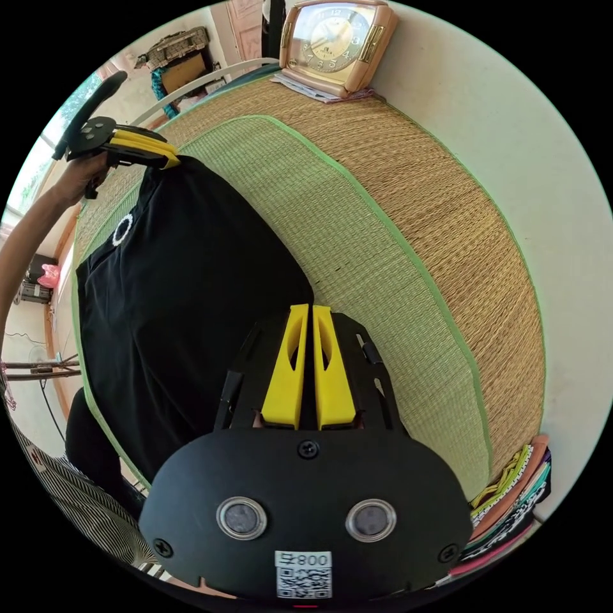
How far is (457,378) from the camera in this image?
0.20 meters

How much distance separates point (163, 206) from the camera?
0.722 feet

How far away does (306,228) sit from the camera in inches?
8.84

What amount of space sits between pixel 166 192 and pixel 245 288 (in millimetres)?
265

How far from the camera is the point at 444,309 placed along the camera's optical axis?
0.693 feet

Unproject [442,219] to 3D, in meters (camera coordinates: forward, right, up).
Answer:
(0.218, 0.213, 0.151)

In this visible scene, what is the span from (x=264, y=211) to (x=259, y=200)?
0.02 meters

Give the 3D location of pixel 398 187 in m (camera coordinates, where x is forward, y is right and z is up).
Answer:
(0.225, 0.143, 0.201)

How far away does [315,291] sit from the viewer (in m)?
0.22

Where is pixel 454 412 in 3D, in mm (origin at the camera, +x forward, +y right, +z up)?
(202, 231, -157)

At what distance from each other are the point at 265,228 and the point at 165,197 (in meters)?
0.23

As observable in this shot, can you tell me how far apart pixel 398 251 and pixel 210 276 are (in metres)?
0.25

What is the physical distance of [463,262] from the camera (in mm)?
215

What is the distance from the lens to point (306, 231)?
8.83 inches

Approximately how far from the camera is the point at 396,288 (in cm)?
21.5

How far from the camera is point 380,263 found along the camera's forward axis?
218 millimetres

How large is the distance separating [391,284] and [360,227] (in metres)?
0.09

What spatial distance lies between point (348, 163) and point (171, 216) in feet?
0.99
